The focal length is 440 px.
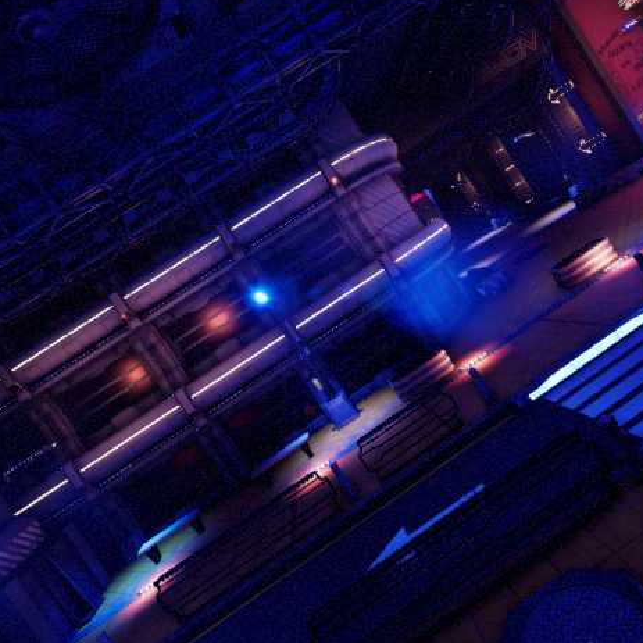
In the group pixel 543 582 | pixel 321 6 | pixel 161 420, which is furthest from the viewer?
pixel 161 420

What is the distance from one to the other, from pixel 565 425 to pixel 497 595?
4201mm

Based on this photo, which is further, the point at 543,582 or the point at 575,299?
the point at 575,299

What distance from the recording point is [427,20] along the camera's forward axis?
61.1 ft

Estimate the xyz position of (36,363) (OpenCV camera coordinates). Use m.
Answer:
(-10.99, 1.54, 17.54)

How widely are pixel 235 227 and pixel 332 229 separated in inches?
165

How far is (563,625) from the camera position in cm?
551

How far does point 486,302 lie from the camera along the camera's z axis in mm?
21306

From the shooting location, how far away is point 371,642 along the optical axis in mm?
7577

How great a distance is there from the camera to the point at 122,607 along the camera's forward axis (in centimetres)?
1493

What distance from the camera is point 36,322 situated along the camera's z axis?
18.7 meters

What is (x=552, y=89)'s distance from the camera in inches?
1097

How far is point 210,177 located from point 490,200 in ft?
121

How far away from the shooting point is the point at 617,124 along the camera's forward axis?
1026 inches

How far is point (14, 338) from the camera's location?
1855cm

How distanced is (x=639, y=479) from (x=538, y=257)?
1853cm

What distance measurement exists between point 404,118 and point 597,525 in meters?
25.2

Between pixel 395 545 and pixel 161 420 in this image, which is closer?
pixel 395 545

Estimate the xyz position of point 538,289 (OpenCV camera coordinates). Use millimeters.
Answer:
(8961, -1379, 18131)

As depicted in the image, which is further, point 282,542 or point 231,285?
point 231,285

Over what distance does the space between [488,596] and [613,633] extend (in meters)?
1.86

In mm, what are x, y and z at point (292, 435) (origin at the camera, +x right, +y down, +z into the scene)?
(-1201, 4702, 19059)

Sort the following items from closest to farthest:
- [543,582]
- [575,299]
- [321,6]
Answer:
[543,582] → [321,6] → [575,299]
